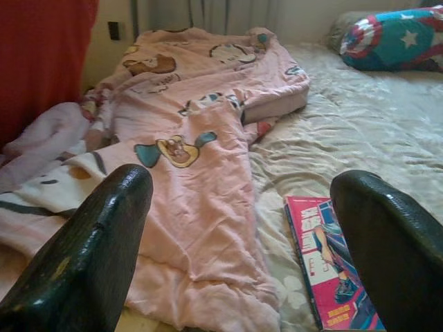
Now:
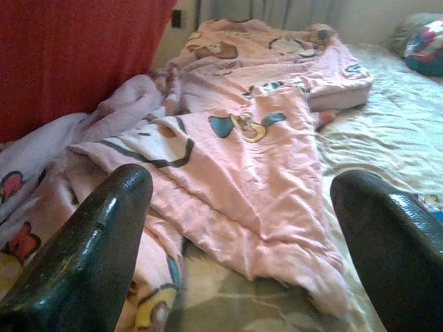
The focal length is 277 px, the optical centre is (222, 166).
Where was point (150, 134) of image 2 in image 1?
[57, 180]
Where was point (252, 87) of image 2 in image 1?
[189, 102]
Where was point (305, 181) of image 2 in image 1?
[235, 207]
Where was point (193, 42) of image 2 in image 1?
[129, 57]
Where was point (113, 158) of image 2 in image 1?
[3, 220]
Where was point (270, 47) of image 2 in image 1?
[210, 55]
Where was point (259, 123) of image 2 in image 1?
[192, 144]
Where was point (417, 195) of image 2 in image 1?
hidden
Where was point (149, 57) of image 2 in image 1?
[72, 81]
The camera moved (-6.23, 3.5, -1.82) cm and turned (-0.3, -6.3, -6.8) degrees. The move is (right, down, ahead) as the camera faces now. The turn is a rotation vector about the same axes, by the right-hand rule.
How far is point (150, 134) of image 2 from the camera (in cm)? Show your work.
Match in image 1: (57, 180)
Lens distortion: small
Without the rotation = (57, 180) rotated by (0.3, 6.3, 6.8) degrees = (95, 161)
Disparity in x = 95 - 150 = -55 px
Pixels from centre = 95 - 222 = -127 px
Depth = (focal length · move right - pixels from centre · move ahead) / disparity = (277 · (-6.23) - (-127) · (-1.82)) / (-55) = (-1725.71 - 231.14) / (-55) = -1956.85 / (-55) = 35.6 cm
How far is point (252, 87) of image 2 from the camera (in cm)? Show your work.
Match in image 1: (189, 102)
Lens distortion: small
Without the rotation = (189, 102) rotated by (0.3, 6.3, 6.8) degrees = (227, 99)
Disparity in x = 227 - 252 = -25 px
Pixels from centre = 227 - 222 = 5 px
Depth = (focal length · move right - pixels from centre · move ahead) / disparity = (277 · (-6.23) - 5 · (-1.82)) / (-25) = (-1725.71 - (-9.1)) / (-25) = -1716.61 / (-25) = 68.7 cm
